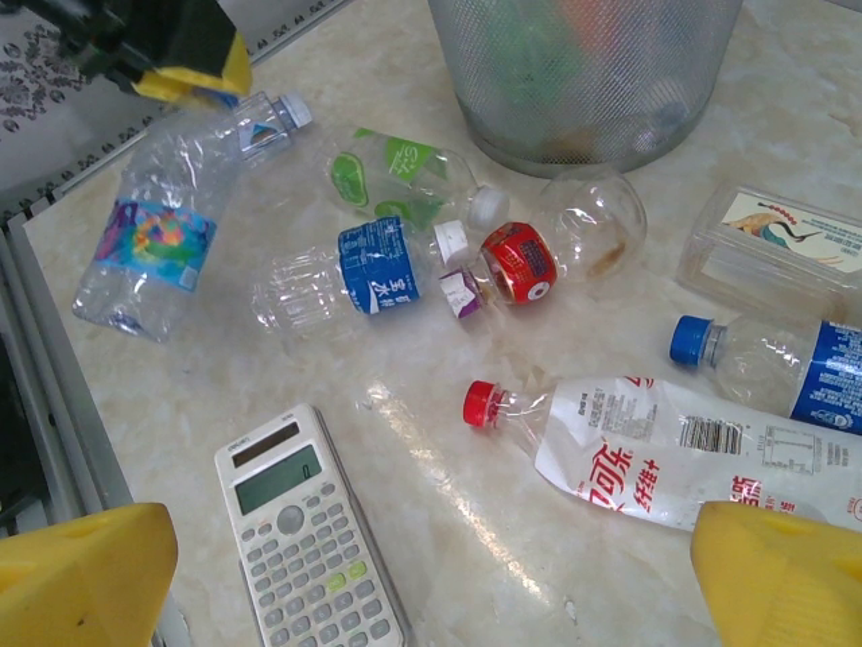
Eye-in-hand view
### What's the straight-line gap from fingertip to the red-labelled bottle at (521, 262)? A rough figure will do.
27 centimeters

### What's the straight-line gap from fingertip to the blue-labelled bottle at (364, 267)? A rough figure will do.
28 centimeters

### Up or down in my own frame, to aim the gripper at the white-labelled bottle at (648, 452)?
down

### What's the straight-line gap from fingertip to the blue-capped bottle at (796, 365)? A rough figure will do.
27 centimeters

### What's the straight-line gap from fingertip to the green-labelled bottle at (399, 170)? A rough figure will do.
34 centimeters

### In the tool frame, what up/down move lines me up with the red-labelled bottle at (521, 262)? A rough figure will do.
down 4 centimeters

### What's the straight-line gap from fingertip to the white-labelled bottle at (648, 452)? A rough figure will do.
24 centimeters

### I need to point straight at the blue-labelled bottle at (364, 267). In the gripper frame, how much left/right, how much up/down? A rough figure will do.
left 4 centimeters, down 5 centimeters

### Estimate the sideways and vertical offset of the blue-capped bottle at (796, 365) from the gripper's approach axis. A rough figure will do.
right 20 centimeters, down 7 centimeters

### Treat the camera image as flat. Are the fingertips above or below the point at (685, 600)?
above

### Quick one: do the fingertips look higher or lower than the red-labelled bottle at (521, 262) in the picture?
lower

